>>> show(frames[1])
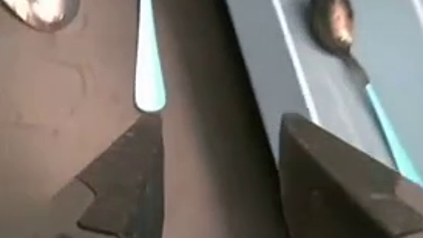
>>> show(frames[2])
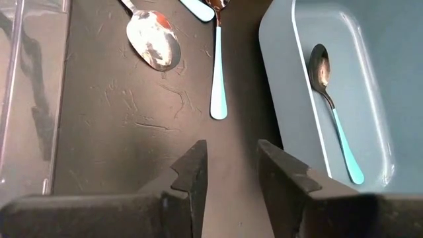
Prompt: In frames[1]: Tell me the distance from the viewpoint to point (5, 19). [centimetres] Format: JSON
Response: {"estimate_cm": 26.3}

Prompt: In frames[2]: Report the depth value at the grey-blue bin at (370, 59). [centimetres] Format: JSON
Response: {"estimate_cm": 27.7}

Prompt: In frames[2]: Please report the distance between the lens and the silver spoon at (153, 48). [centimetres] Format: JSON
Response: {"estimate_cm": 20.7}

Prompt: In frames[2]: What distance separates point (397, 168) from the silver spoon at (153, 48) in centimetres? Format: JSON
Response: {"estimate_cm": 31.5}

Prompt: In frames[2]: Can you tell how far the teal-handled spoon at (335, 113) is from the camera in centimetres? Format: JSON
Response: {"estimate_cm": 25.5}

